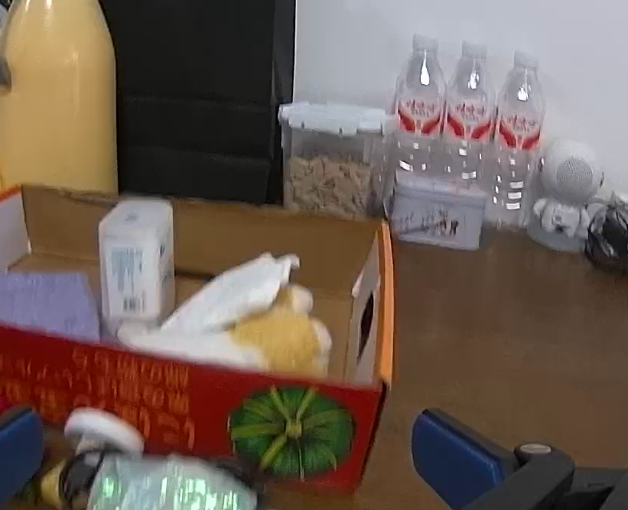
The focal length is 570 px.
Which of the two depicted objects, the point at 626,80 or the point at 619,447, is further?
the point at 626,80

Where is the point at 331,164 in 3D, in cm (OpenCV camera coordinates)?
(2.1, -10.0, 62.8)

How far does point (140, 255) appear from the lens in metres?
0.360

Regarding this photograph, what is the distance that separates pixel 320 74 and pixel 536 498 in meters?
0.707

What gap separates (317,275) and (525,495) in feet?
1.326

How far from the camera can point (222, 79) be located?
2.077ft

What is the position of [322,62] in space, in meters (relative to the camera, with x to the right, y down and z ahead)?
(0.016, -0.252, 0.721)

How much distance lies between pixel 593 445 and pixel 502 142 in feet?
1.404

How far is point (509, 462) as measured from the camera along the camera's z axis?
0.322ft

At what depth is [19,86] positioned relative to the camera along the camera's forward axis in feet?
1.696

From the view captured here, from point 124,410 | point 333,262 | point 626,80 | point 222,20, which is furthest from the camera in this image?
point 626,80

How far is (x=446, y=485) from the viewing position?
0.116 meters

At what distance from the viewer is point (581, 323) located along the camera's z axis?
0.490m

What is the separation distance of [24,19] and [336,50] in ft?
1.276

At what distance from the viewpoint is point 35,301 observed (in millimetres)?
399

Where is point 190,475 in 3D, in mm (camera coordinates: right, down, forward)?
(-45, 82, 197)

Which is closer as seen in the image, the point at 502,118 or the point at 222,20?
the point at 222,20

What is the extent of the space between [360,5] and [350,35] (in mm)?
42

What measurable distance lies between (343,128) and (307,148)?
5.4 centimetres

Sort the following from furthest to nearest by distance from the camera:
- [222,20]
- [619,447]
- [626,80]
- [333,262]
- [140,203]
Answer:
[626,80] > [222,20] > [333,262] > [140,203] > [619,447]

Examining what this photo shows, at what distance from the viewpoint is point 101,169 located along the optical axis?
59.8 centimetres

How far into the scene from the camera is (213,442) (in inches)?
10.48

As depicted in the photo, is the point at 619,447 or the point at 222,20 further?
the point at 222,20
